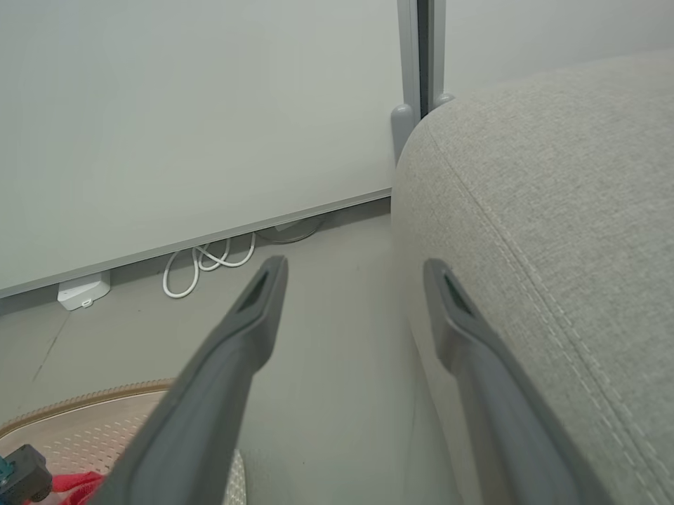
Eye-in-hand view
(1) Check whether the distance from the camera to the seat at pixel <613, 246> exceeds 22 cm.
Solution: no
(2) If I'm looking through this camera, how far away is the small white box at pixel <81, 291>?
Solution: Depth: 71.6 cm.
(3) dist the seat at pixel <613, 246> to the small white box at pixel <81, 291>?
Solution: Just about 86.6 cm.
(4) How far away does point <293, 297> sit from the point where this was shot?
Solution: Roughly 63.3 cm from the viewpoint.
